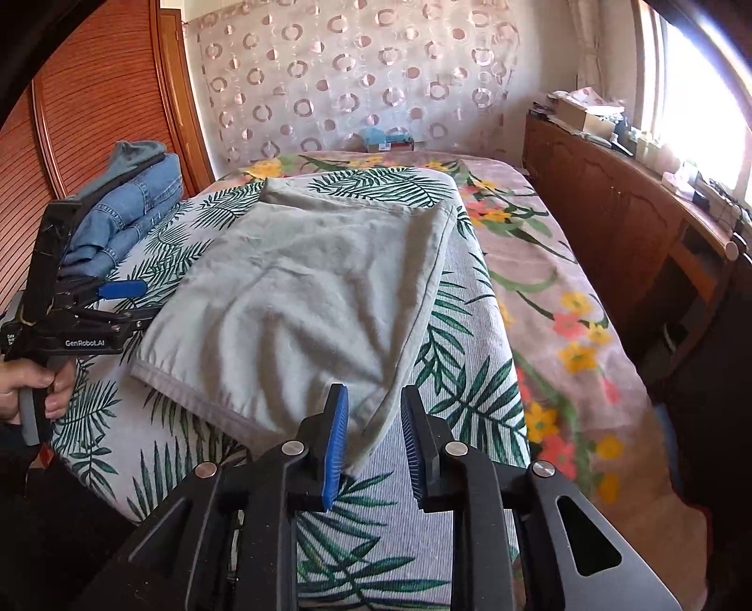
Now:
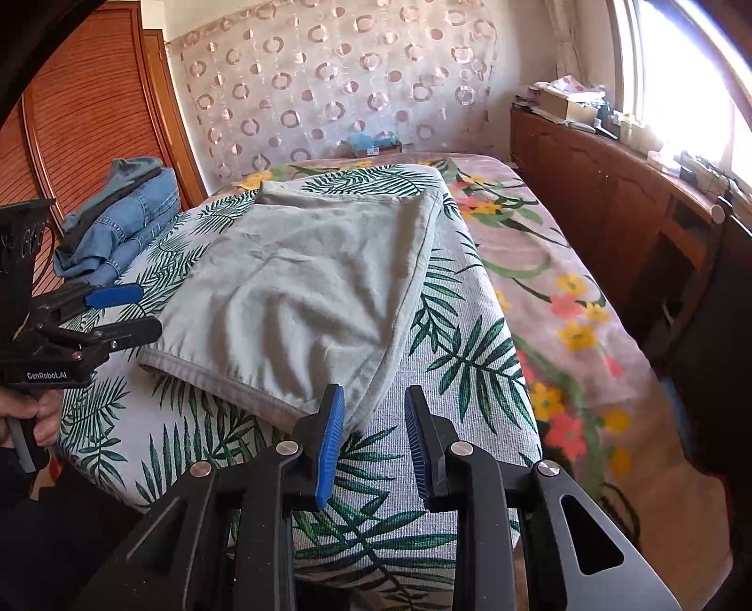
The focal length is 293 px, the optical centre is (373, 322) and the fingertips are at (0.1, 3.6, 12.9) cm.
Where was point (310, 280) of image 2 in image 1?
[311, 299]
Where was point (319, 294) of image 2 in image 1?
[318, 318]
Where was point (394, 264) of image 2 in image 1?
[401, 288]
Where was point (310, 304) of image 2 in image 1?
[308, 331]
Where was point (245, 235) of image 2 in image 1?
[244, 239]
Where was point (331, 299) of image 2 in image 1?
[331, 324]
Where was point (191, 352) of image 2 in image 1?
[182, 370]
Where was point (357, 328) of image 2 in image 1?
[358, 363]
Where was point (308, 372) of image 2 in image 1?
[303, 408]
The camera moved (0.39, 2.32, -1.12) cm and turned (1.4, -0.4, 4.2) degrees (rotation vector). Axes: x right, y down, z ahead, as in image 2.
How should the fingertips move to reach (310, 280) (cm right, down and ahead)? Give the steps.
Same point in image 1: (311, 299)
Lens distortion: small
With the camera's turn undone = (311, 299) rotated by (-1.4, 0.4, -4.2) degrees = (312, 311)
Parallax in y = 311 - 280 = 31 px
Pixels from centre = 311 - 322 = -11 px
Depth = (focal length * move down - pixels from centre * move ahead) / parallax = (293 * 2.32 - (-11) * (-1.12)) / 31 = (679.76 - 12.32) / 31 = 667.44 / 31 = 21.5 cm
Right of the camera = (x - centre x) * depth / focal length = (310 - 373) * 21.5 / 293 = -4.6 cm
Down from the camera = (y - centre y) * depth / focal length = (280 - 322) * 21.5 / 293 = -3.1 cm
From the fingertips = (right, down, depth) - fingertips = (-4.6, -3.1, 21.5) - (0.1, 3.6, 12.9) = (-4.7, -6.7, 8.6) cm
Between the fingers? no
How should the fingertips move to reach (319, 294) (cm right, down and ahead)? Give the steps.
Same point in image 1: (318, 318)
Lens distortion: small
With the camera's turn undone = (318, 318) rotated by (-1.4, 0.4, -4.2) degrees = (320, 329)
Parallax in y = 329 - 294 = 35 px
Pixels from centre = 329 - 322 = 7 px
Depth = (focal length * move down - pixels from centre * move ahead) / parallax = (293 * 2.32 - 7 * (-1.12)) / 35 = (679.76 - (-7.84)) / 35 = 687.6 / 35 = 19.6 cm
Right of the camera = (x - centre x) * depth / focal length = (319 - 373) * 19.6 / 293 = -3.6 cm
Down from the camera = (y - centre y) * depth / focal length = (294 - 322) * 19.6 / 293 = -1.9 cm
From the fingertips = (right, down, depth) - fingertips = (-3.6, -1.9, 19.6) - (0.1, 3.6, 12.9) = (-3.7, -5.5, 6.7) cm
Between the fingers? no
